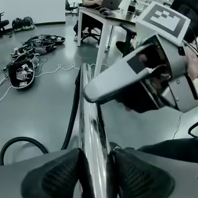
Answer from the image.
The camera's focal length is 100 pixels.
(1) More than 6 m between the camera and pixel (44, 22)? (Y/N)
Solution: N
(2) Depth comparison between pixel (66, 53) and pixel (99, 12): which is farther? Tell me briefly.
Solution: It's pixel (66, 53).
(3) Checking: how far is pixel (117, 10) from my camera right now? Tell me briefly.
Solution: Roughly 1.27 m from the viewpoint.
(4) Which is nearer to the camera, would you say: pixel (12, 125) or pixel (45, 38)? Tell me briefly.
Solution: Pixel (12, 125) is closer.
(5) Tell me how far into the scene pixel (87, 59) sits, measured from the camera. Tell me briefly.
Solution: That's 1.63 m.
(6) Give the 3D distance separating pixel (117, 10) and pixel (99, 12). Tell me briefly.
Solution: Estimated: 0.68 m.
